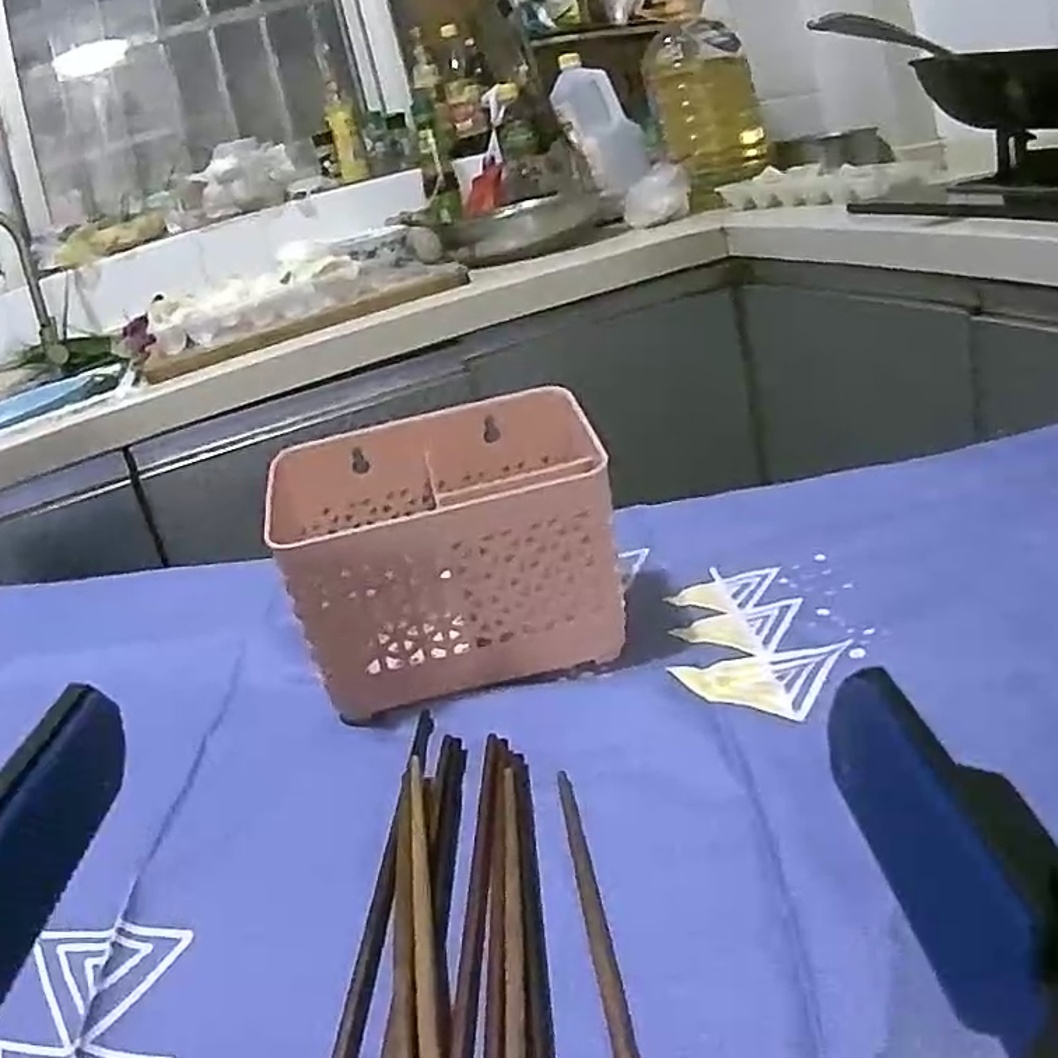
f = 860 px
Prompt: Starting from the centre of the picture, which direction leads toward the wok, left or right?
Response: right

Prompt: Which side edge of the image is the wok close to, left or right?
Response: right

